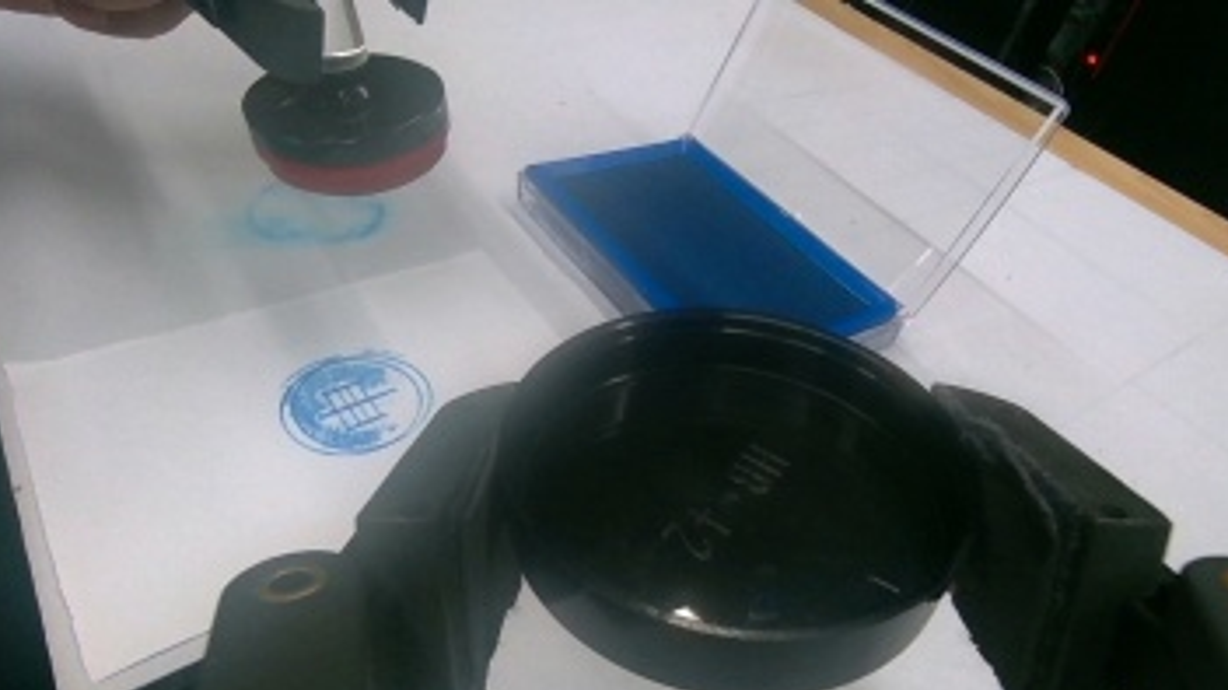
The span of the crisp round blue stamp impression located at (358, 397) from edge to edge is 4.2 centimeters.
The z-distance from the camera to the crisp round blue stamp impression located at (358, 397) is 22.7 centimeters.
